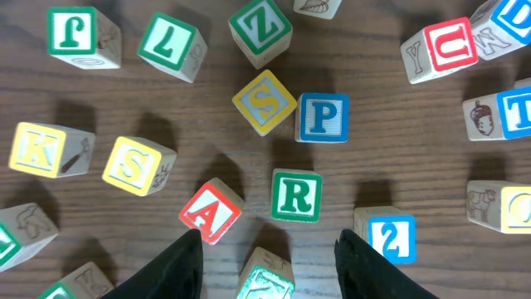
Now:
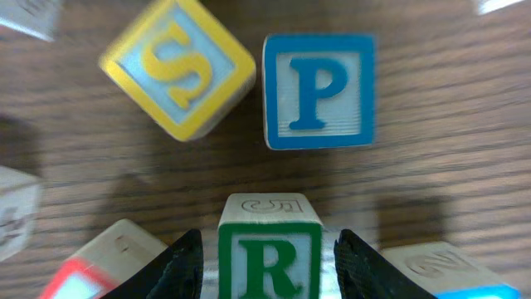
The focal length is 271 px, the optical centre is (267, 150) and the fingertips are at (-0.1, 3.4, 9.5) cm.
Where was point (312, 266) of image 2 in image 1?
[316, 196]
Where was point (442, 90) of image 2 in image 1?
[390, 122]
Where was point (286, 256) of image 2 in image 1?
[304, 190]
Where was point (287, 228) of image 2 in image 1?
[306, 177]
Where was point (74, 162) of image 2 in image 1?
[195, 145]
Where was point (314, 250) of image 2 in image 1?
[317, 188]
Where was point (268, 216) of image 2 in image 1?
[297, 171]
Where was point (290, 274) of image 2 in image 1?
[306, 199]
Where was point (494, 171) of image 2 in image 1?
[419, 168]
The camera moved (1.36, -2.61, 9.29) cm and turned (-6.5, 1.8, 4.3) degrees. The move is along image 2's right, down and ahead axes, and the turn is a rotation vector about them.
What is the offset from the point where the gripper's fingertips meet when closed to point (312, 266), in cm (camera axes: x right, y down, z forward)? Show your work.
Same point in image 1: (316, 196)
Lens distortion: small
With the camera's turn undone = (316, 196) rotated by (6.5, -1.8, -4.3) degrees = (309, 161)
Shift in y = 161 − 266 = -105 px
Pixels from centre = 161 − 150 = 11 px
Depth = (focal length × move down − pixels from centre × move ahead) ÷ shift = (271 × (-2.61) − 11 × 9.29) ÷ (-105) = (-707.31 − 102.19) ÷ (-105) = -809.5 ÷ (-105) = 7.7 cm
Right of the camera = (x − centre x) × depth ÷ focal length = (312 − 267) × 7.7 ÷ 271 = 1.3 cm
Down from the camera = (y − centre y) × depth ÷ focal length = (266 − 150) × 7.7 ÷ 271 = 3.3 cm
From the fingertips = (right, down, depth) − fingertips = (1.3, 3.3, 7.7) − (-0.1, 3.4, 9.5) = (1.4, -0.1, -1.8) cm
Between the fingers? yes
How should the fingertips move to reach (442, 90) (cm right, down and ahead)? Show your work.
Same point in image 1: (390, 122)
Lens distortion: small
With the camera's turn undone = (390, 122) rotated by (6.5, -1.8, -4.3) degrees = (379, 82)
Shift in x = 379 − 442 = -63 px
Pixels from centre = 379 − 267 = 112 px
Depth = (focal length × move right − pixels from centre × move ahead) ÷ shift = (271 × 1.36 − 112 × 9.29) ÷ (-63) = (368.56 − 1040.48) ÷ (-63) = -671.92 ÷ (-63) = 10.7 cm
Right of the camera = (x − centre x) × depth ÷ focal length = (442 − 267) × 10.7 ÷ 271 = 6.9 cm
Down from the camera = (y − centre y) × depth ÷ focal length = (90 − 150) × 10.7 ÷ 271 = -2.4 cm
From the fingertips = (right, down, depth) − fingertips = (6.9, -2.4, 10.7) − (-0.1, 3.4, 9.5) = (7.0, -5.8, 1.2) cm
Between the fingers? no
